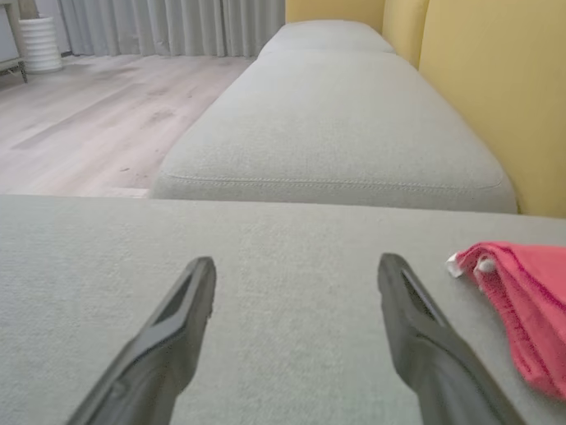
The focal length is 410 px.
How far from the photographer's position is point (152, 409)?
0.226 feet

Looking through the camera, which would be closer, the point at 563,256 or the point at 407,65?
the point at 563,256

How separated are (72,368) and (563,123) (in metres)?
0.602

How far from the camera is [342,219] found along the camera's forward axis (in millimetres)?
399

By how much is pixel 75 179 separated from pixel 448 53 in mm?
1233

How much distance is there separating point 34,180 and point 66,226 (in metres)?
1.214

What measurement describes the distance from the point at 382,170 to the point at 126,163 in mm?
1196

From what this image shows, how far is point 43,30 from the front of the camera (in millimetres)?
2949

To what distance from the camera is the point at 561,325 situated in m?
0.198

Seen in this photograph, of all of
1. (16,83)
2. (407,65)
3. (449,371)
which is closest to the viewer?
(449,371)

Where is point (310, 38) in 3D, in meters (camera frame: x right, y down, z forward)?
(0.116, -0.743, 1.770)

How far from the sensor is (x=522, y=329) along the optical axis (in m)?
0.231

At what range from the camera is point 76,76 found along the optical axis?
300.3cm

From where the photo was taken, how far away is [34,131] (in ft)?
6.137

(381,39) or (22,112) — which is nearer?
(381,39)

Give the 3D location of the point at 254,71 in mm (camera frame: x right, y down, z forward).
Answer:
(-83, -408, 1198)

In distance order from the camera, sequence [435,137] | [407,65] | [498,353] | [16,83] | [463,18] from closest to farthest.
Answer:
[498,353], [435,137], [463,18], [407,65], [16,83]

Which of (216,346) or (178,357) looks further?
(216,346)

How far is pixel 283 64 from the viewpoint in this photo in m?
1.179

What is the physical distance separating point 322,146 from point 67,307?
44.1 centimetres

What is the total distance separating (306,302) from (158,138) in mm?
1616

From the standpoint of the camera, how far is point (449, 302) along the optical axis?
280 millimetres

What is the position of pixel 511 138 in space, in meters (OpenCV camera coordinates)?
(0.369, -0.119, 0.650)
